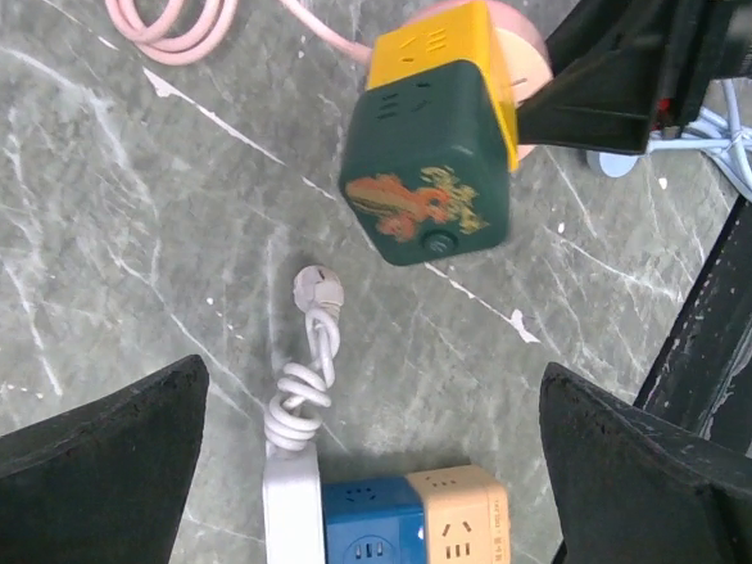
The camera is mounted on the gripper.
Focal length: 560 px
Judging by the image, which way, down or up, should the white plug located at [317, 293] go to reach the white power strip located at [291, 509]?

Down.

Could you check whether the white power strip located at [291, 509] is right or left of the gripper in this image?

Left.

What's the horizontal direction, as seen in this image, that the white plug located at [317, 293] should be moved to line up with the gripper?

Right.

